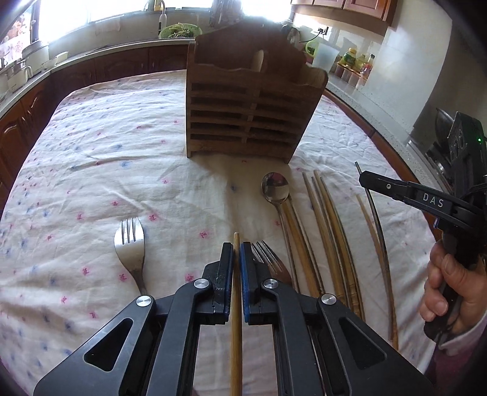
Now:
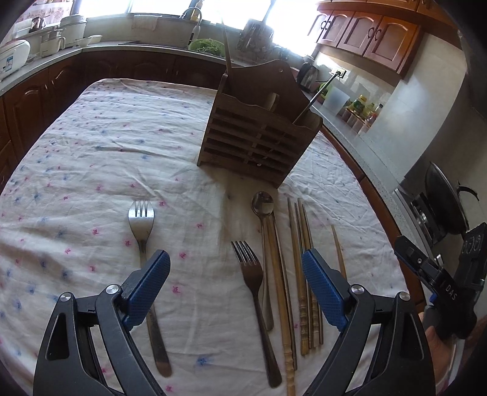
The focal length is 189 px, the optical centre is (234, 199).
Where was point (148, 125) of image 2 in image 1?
[124, 125]
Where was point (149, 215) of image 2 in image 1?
[138, 238]
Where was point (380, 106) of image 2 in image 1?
[372, 56]
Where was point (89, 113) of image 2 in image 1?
[61, 132]
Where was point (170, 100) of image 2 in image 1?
[146, 92]
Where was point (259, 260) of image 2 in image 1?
[284, 262]
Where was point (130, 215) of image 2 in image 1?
[116, 243]
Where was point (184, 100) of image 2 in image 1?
[162, 88]
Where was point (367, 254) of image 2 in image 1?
[397, 220]
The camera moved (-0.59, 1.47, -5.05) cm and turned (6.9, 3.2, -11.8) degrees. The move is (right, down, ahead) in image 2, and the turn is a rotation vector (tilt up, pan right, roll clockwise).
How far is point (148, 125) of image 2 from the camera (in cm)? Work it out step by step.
In image 1: (124, 125)
Lens distortion: too large to triangulate
Estimated depth ≈ 30.4 cm
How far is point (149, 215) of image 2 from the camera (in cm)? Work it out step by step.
In image 1: (138, 238)
Lens distortion: too large to triangulate
Estimated depth ≈ 18.4 cm
